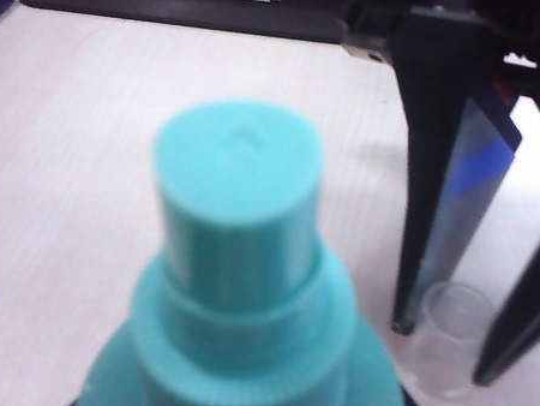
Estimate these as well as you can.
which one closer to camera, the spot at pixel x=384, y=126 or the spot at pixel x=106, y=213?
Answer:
The spot at pixel x=106, y=213
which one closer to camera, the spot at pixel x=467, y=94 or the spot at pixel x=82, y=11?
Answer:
The spot at pixel x=467, y=94
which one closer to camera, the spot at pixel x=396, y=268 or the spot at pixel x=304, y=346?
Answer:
The spot at pixel x=304, y=346
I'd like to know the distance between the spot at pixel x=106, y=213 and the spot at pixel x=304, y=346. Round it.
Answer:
Approx. 14cm
